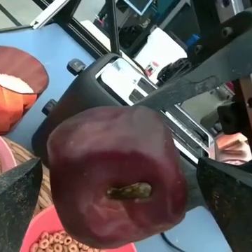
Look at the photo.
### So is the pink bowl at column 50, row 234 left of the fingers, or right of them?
left

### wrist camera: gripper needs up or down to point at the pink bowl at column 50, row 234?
down

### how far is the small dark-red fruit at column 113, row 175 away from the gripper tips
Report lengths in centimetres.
about 2.6 cm

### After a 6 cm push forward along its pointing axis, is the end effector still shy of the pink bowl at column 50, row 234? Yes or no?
yes

